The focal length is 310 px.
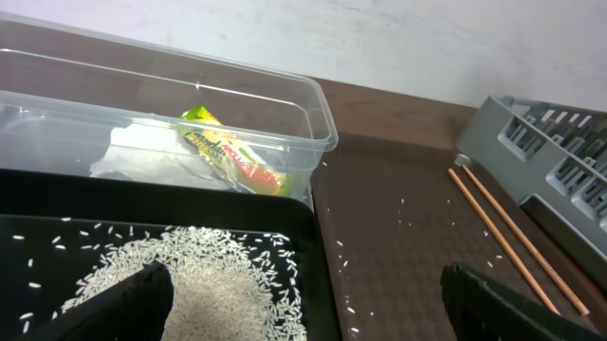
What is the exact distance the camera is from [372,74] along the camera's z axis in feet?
2.07

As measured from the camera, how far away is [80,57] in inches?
11.95

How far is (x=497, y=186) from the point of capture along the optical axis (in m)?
0.46

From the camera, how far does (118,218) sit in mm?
256

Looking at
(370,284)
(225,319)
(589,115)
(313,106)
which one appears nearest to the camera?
(225,319)

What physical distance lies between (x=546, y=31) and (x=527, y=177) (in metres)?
0.41

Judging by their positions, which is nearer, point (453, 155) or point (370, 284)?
point (370, 284)

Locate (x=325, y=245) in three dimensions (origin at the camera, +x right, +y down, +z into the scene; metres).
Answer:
(0.019, 0.072, 0.296)

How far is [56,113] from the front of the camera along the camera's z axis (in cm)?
21.1

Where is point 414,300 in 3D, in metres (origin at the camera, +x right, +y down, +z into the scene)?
(0.099, 0.117, 0.277)

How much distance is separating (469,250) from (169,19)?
0.56 m

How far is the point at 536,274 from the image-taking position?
345 millimetres

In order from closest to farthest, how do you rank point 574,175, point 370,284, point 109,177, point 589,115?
point 109,177
point 370,284
point 574,175
point 589,115

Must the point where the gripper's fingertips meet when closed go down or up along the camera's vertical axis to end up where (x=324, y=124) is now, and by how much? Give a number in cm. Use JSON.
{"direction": "up", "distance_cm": 7.6}

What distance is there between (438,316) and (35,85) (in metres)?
0.45

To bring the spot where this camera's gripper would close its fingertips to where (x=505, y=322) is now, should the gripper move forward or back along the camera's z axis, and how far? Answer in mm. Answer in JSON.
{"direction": "back", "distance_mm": 30}

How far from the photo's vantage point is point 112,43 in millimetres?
300

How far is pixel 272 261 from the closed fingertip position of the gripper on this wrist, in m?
0.18

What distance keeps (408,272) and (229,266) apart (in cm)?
17.1

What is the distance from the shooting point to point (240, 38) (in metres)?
0.54

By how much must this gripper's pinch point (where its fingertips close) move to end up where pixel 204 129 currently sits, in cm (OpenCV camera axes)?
(-7.5, -6.5, 13.6)

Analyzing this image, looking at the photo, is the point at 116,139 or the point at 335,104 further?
the point at 335,104

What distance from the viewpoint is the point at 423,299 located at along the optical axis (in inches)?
11.04

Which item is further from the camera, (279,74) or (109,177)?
(279,74)

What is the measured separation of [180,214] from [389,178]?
0.872 feet

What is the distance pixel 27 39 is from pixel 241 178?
24.3 cm

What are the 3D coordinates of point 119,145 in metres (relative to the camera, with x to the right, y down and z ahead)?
(-0.143, -0.020, 0.235)
